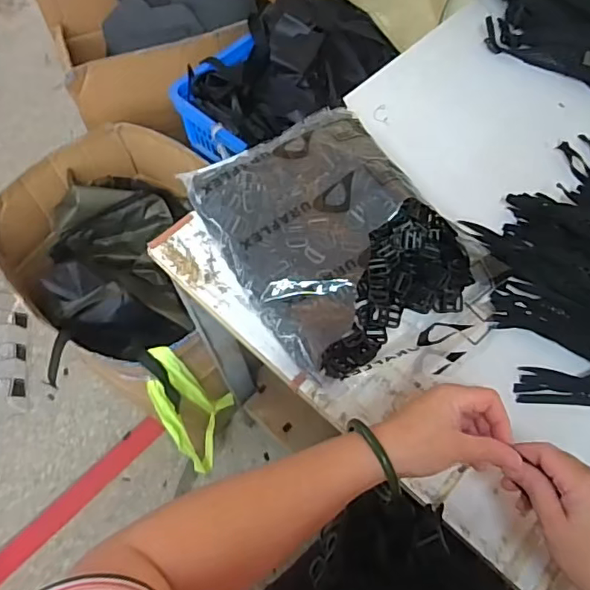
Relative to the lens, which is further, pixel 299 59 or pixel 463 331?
pixel 299 59

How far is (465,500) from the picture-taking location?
52.9 centimetres

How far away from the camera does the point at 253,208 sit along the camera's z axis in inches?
25.33

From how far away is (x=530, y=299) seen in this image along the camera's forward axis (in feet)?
2.024

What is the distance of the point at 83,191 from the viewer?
3.643 ft

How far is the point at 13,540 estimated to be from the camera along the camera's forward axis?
123.7 cm

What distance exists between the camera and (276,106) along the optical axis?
3.285 feet

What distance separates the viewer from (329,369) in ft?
1.927

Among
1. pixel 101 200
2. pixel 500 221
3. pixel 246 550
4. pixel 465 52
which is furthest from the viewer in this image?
pixel 101 200

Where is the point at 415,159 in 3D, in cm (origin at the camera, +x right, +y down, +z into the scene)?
(18.2, -20.3, 75.5)

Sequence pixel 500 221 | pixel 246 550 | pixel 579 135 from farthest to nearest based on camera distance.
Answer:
pixel 579 135
pixel 500 221
pixel 246 550

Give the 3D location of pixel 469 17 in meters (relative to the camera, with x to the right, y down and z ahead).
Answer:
(0.305, -0.482, 0.852)

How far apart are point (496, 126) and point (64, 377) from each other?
3.815ft

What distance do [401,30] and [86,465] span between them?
121.0 cm

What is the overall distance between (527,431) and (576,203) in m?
0.301

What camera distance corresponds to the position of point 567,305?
596 mm

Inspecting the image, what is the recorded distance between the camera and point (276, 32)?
106.0cm

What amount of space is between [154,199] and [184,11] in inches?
21.28

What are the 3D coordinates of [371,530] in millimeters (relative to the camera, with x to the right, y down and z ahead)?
(74, 216, 503)

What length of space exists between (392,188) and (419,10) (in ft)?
2.206

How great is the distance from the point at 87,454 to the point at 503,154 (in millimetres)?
1126

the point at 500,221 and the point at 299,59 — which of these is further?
the point at 299,59

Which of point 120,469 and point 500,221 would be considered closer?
point 500,221
